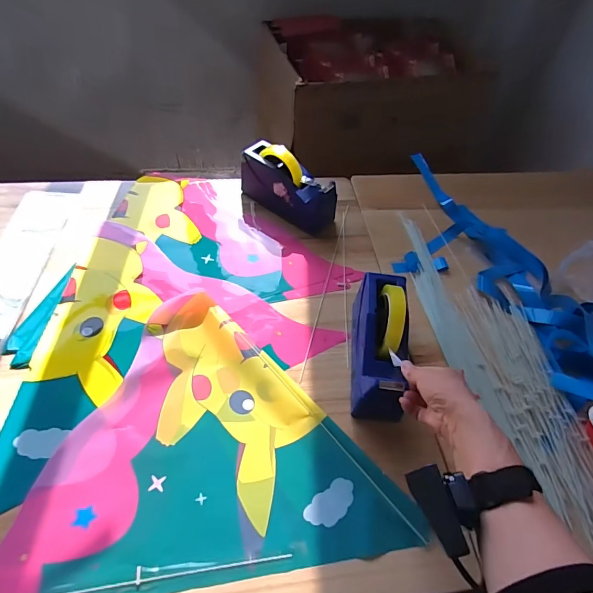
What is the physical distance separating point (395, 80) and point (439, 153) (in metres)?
0.416

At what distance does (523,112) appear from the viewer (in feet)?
4.430

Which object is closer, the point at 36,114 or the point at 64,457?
the point at 64,457

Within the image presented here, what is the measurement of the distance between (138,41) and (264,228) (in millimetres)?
1106

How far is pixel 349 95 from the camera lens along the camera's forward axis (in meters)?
1.019

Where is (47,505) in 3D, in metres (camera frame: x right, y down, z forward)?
(-0.300, 0.253, 0.487)

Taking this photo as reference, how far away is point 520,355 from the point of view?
0.649 meters

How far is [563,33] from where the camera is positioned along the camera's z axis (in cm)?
120.9

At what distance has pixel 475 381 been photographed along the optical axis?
624mm

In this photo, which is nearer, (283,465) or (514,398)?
(283,465)

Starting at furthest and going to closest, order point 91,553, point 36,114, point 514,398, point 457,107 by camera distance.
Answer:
point 36,114
point 457,107
point 514,398
point 91,553

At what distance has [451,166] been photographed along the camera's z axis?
55.45 inches

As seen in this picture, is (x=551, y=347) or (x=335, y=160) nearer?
(x=551, y=347)

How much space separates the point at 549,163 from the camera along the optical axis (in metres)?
1.335

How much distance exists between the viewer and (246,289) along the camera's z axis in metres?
0.710

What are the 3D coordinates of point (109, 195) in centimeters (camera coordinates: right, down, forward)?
(-38.4, -20.8, 82.9)

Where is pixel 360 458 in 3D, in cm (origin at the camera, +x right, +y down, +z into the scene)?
(8.6, 21.7, 54.2)

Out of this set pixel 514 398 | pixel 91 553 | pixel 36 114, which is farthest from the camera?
pixel 36 114

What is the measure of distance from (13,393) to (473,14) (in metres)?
1.764

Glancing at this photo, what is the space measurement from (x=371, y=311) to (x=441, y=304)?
7.86 inches

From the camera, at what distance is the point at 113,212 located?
0.795 m

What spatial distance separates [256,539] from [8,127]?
5.342ft

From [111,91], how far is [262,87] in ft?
2.250
